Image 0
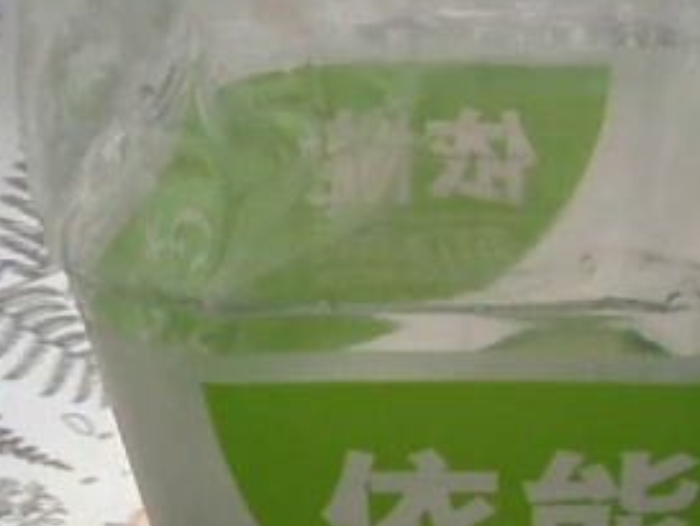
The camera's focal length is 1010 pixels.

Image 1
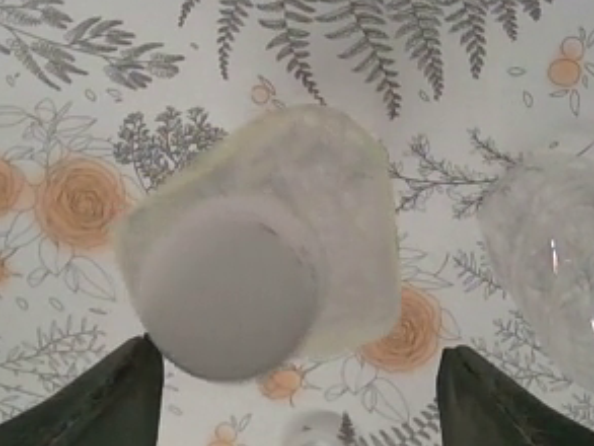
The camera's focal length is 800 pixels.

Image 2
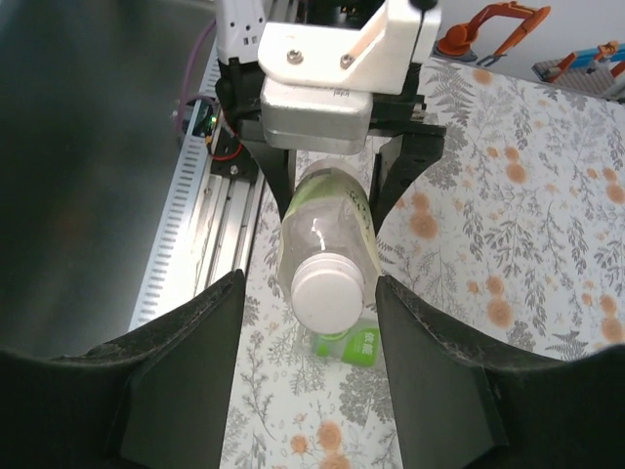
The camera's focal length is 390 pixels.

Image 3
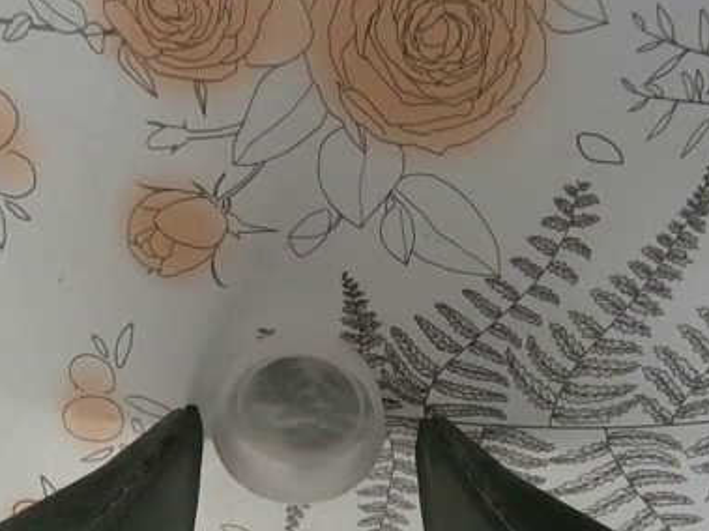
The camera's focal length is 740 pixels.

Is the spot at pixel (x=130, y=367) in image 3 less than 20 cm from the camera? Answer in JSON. {"value": true}
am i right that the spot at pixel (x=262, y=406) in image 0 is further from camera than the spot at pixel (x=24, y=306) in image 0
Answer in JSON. {"value": false}
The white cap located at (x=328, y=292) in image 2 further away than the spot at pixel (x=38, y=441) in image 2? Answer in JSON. {"value": true}
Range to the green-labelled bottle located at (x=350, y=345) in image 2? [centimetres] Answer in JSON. {"value_cm": 46.3}
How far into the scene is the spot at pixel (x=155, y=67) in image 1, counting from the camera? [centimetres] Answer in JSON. {"value_cm": 33.7}
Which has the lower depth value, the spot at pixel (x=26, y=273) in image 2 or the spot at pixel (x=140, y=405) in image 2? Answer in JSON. {"value": "spot at pixel (x=140, y=405) in image 2"}
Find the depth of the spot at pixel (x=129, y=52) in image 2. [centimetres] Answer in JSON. {"value_cm": 62.8}
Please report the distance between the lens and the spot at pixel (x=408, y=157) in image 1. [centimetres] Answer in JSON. {"value_cm": 33.7}
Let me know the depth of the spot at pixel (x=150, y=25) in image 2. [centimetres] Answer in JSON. {"value_cm": 65.6}
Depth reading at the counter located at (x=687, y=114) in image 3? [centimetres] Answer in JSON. {"value_cm": 13.2}
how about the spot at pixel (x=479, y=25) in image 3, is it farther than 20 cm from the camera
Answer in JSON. {"value": false}
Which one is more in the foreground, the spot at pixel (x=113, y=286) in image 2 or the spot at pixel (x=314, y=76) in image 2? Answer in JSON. {"value": "spot at pixel (x=314, y=76) in image 2"}
